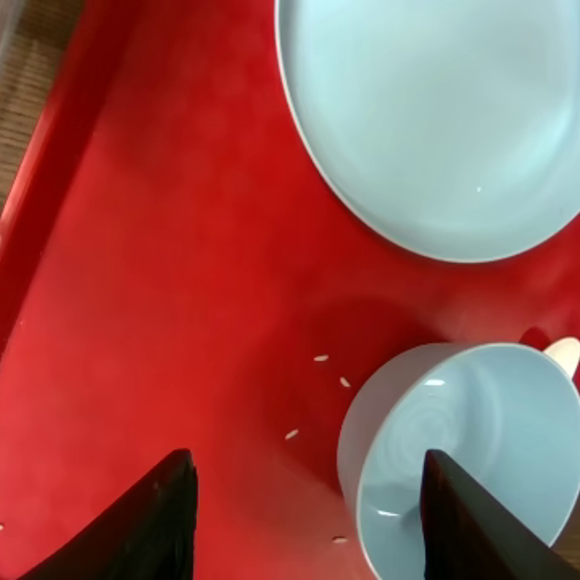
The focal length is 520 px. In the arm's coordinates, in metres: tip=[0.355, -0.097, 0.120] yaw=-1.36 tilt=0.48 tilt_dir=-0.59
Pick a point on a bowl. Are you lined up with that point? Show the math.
Bowl: at (476, 401)
Going straight down, the gripper lands at: (200, 335)
Error right in the picture: about 0.137 m
Error up in the picture: about -0.043 m
Picture right, in the arm's axes = (cos(yaw), sin(yaw)) = (cos(-1.36), sin(-1.36)) = (0.209, -0.978)
Picture up, in the arm's axes = (-sin(yaw), cos(yaw)) = (0.978, 0.209)
Move = error right * picture right + error up * picture up = 0.137 * (0.209, -0.978) + (-0.043) * (0.978, 0.209) = (-0.013, -0.143) m
Target = tip + move = (0.355, -0.097) + (-0.013, -0.143) = (0.342, -0.240) m
Length of the move = sqrt((-0.013)^2 + (-0.143)^2) = 0.144 m
Lined up (within 0.02 m)? 0.144 >= 0.02, so no
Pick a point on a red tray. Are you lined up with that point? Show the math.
Red tray: at (186, 271)
Going straight down, the gripper lands at: (200, 335)
Error right in the picture: about -0.006 m
Error up in the picture: about 0.027 m
Picture right, in the arm's axes = (cos(yaw), sin(yaw)) = (cos(-1.36), sin(-1.36)) = (0.209, -0.978)
Picture up, in the arm's axes = (-sin(yaw), cos(yaw)) = (0.978, 0.209)
Move = error right * picture right + error up * picture up = -0.006 * (0.209, -0.978) + 0.027 * (0.978, 0.209) = (0.025, 0.012) m
Target = tip + move = (0.355, -0.097) + (0.025, 0.012) = (0.380, -0.085) m
Length of the move = sqrt(0.025^2 + 0.012^2) = 0.028 m
Lined up (within 0.02 m)? 0.028 >= 0.02, so no
